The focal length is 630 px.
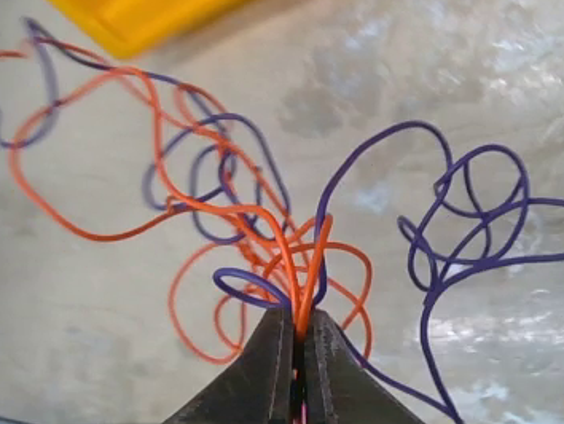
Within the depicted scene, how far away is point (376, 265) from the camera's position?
0.27 meters

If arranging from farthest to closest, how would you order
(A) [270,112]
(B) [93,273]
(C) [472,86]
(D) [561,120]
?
1. (B) [93,273]
2. (A) [270,112]
3. (C) [472,86]
4. (D) [561,120]

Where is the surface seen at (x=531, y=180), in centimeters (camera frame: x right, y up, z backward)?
(9.0, 1.1, -22.4)

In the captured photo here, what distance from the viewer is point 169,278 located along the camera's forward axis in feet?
1.24

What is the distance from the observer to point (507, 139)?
228 mm

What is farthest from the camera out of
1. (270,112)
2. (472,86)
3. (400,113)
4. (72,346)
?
(72,346)

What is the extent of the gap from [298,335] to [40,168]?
0.40 m

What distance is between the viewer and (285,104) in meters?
0.30

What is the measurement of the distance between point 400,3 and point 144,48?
0.14 meters

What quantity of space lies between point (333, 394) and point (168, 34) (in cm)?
26.2

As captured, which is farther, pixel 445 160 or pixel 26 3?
pixel 26 3

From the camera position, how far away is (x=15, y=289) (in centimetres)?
52.5

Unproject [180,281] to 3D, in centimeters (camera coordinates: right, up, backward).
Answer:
(-5.9, -4.1, -37.1)

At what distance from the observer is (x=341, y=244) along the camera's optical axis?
285mm

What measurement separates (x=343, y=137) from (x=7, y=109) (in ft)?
1.10

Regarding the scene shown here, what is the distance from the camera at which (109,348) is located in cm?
43.2

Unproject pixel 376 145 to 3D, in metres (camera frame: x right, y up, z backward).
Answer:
(0.041, 0.028, -0.269)

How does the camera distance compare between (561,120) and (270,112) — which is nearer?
(561,120)

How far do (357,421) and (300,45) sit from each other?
0.781 ft

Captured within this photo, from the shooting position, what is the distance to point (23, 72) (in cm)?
48.2

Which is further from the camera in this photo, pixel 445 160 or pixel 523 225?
pixel 445 160

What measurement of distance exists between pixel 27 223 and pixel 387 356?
1.109 feet

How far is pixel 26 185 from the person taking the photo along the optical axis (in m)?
0.49
